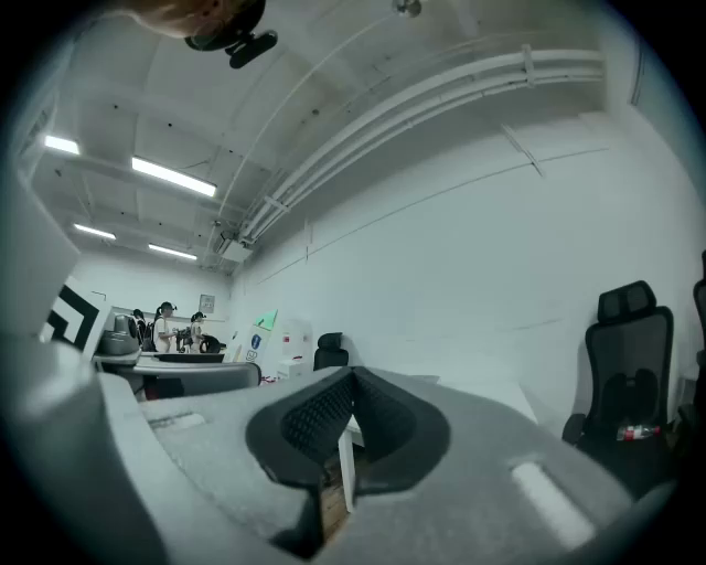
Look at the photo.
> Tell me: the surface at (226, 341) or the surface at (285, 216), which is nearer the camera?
The surface at (285, 216) is in front.
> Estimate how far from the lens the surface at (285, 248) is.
It's about 258 centimeters away.
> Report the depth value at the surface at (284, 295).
Depth: 230 centimeters.
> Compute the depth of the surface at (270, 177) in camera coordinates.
The camera is 217 centimeters from the surface at (270, 177).
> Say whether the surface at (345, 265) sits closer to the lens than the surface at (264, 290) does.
Yep
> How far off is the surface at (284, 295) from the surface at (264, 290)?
Straight line: 78 centimeters.
